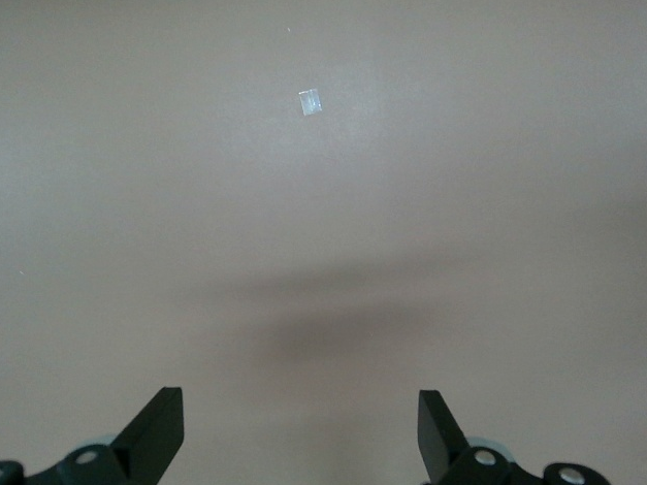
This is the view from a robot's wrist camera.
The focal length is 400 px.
Depth estimate for the surface at (240, 235), please.

54.3 centimeters

Give an estimate of the distance between the surface at (237, 195) and the surface at (388, 356).

30.5 centimeters

Compute the depth of the surface at (237, 195) in camera coordinates.

53.4 centimeters

From where this photo was taken, how far away is the surface at (119, 95)?

51.9 centimeters

The surface at (345, 387) — depth?

57.3 centimeters

How far into the scene is the surface at (636, 156), counting from the camera?

50.9 centimeters

Not the pixel distance, the real one: how far is the surface at (636, 156) from the surface at (345, 387)?

49.5 centimeters

What is the depth value of the surface at (255, 97)?

51.3 centimeters

